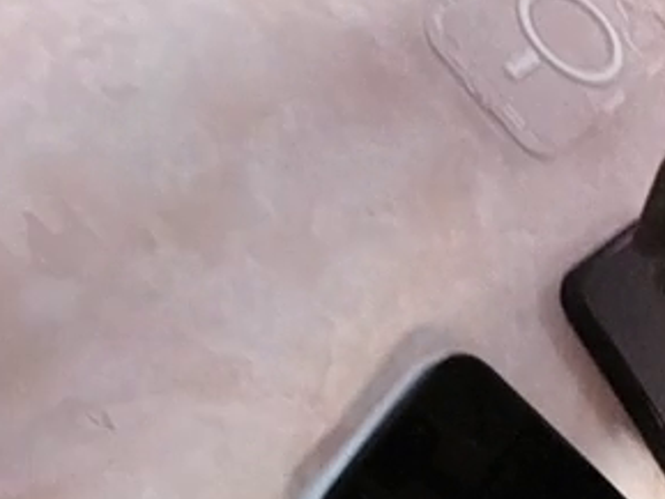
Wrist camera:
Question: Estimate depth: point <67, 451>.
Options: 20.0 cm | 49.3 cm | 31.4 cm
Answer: 20.0 cm

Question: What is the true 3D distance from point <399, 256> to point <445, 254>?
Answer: 1.7 cm

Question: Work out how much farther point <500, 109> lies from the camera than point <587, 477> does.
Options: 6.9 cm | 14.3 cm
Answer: 6.9 cm

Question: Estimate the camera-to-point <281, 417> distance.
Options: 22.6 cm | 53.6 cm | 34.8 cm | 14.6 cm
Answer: 22.6 cm

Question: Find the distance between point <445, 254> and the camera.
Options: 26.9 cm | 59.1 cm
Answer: 26.9 cm

